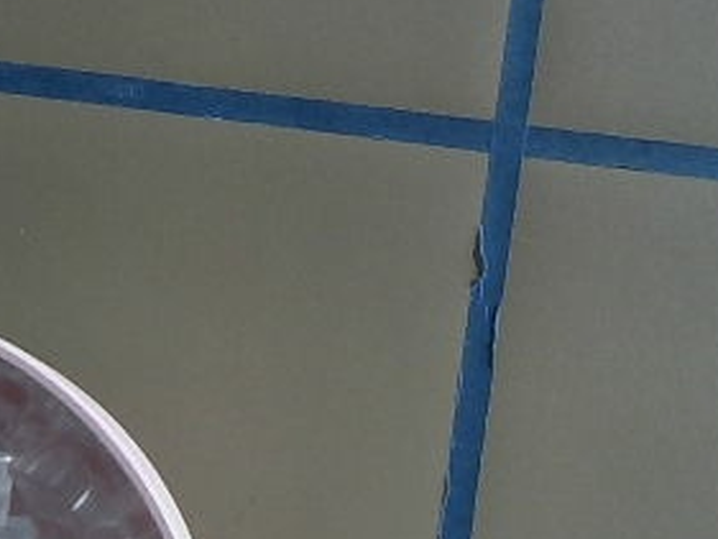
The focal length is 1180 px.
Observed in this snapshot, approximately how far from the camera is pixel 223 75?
37.8cm

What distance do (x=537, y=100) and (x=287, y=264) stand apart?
9.4cm

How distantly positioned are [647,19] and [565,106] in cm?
3.7

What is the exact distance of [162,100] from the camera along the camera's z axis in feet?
1.244

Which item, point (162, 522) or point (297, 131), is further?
point (297, 131)

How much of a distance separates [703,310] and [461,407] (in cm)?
8.1

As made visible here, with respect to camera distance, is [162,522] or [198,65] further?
[198,65]

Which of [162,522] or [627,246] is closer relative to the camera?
[162,522]

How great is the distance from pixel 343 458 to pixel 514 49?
0.140 meters

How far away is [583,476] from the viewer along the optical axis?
1.199 ft

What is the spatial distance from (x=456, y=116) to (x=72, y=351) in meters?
0.143

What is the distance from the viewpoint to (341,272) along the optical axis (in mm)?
373

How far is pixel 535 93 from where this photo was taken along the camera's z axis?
0.370m

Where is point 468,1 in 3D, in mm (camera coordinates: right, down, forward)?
(35, -85, 372)

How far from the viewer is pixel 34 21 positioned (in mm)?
383

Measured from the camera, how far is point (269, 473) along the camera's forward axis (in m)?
0.373

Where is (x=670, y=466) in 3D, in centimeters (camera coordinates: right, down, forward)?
(9.6, 6.1, 36.3)

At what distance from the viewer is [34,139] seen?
382 millimetres

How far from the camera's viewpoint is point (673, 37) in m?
0.367

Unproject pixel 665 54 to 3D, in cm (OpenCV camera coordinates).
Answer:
(9.6, -6.7, 36.7)

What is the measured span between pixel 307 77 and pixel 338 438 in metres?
0.114
